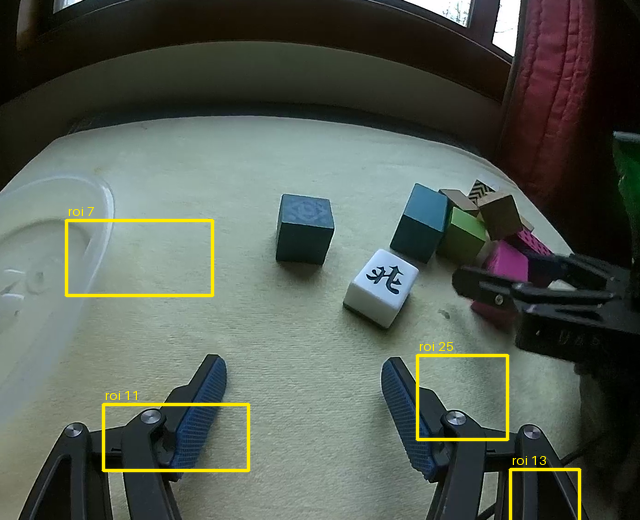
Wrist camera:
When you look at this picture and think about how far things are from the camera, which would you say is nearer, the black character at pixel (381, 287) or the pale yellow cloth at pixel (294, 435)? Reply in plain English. Looks like the pale yellow cloth.
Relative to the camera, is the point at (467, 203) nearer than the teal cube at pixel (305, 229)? no
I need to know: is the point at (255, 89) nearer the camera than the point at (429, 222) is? no
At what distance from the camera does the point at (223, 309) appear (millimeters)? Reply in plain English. Estimated at 141mm.
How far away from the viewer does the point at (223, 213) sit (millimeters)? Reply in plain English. Around 200mm.
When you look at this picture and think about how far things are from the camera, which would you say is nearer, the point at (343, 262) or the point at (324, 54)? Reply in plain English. The point at (343, 262) is closest.
